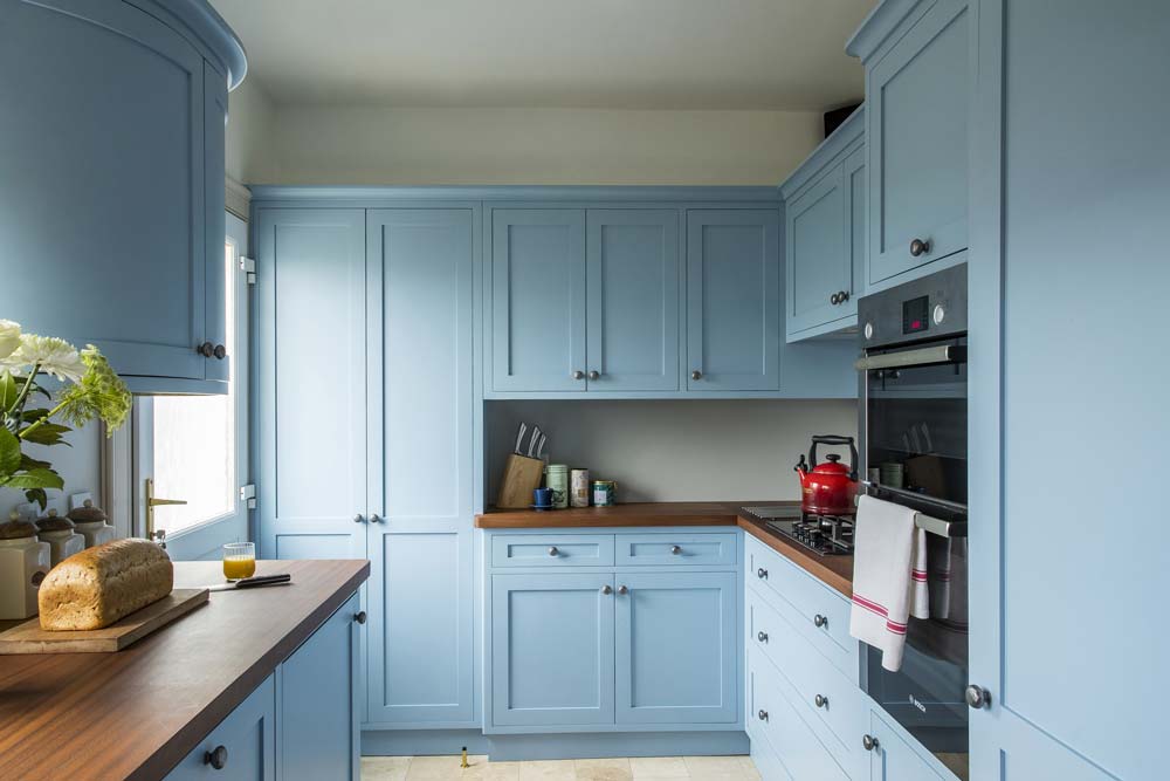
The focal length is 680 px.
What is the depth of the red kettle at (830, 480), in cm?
229.9
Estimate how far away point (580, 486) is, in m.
3.02
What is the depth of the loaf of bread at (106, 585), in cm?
119.8
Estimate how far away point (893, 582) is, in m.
1.41
